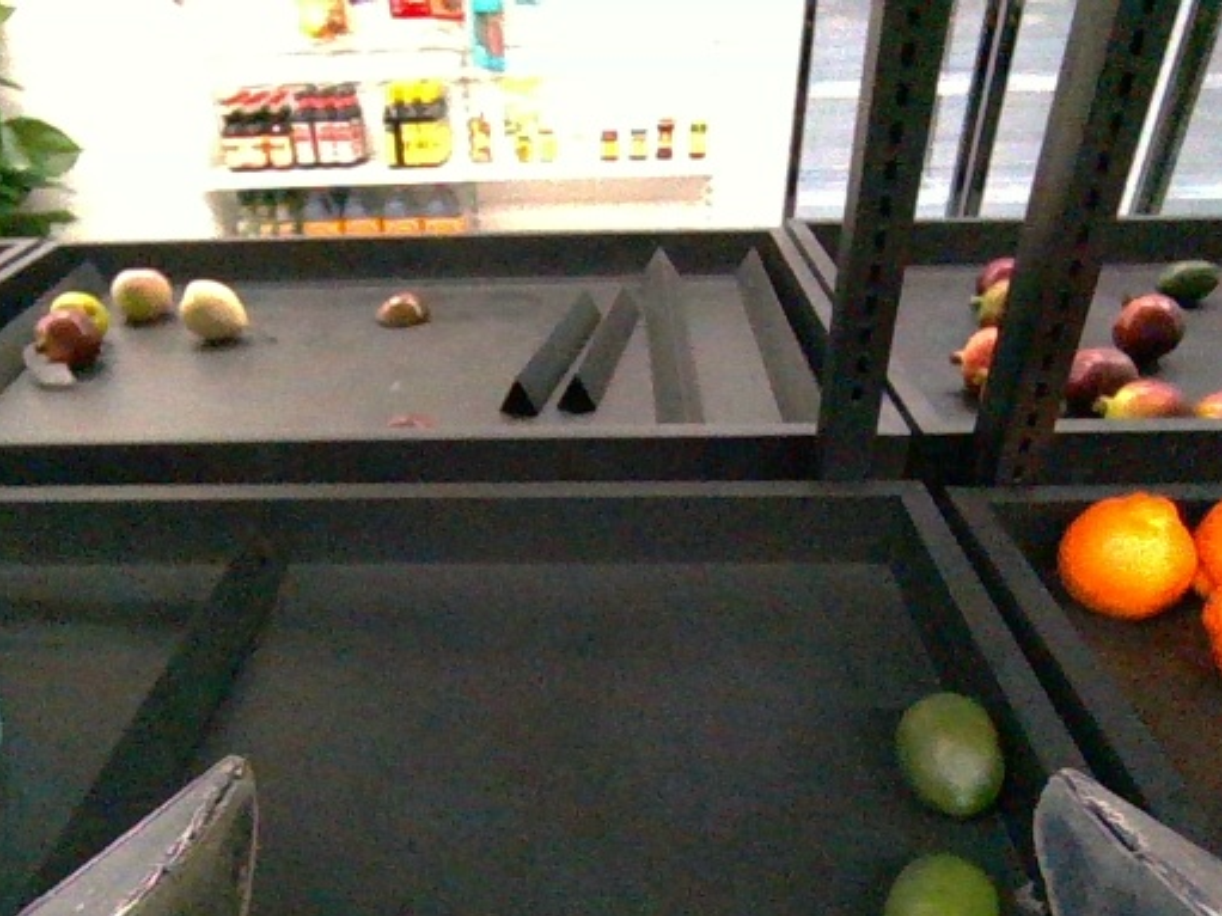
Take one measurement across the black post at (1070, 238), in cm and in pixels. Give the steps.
Actual span ≈ 5.7 cm
Edges: (1025, 225), (1101, 247)
Span in pixels = √((1101 − 1025)² + (247 − 225)²) = 79 px
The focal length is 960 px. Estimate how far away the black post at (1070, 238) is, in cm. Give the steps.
Depth = focal length × actual span ÷ span in pixels = 960 × 5.7 ÷ 79 = 69.3 cm
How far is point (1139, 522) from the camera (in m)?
0.74
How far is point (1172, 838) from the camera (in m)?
0.09
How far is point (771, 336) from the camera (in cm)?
126.1
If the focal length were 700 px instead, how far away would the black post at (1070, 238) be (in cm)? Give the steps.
Depth = focal length × actual span ÷ span in pixels = 700 × 5.7 ÷ 79 = 50.5 cm
